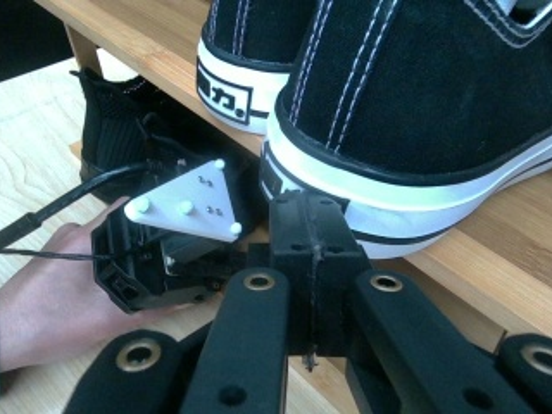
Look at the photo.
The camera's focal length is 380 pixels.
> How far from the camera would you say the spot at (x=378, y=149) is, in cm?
Estimated at 12.2 centimetres.
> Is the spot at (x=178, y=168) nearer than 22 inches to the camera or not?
yes
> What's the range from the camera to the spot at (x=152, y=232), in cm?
Around 21.6 centimetres.
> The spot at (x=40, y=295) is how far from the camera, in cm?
Maybe 22.2 centimetres.
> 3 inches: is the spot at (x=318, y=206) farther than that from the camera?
yes
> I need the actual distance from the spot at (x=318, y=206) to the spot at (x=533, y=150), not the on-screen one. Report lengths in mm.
My estimate is 88 millimetres.
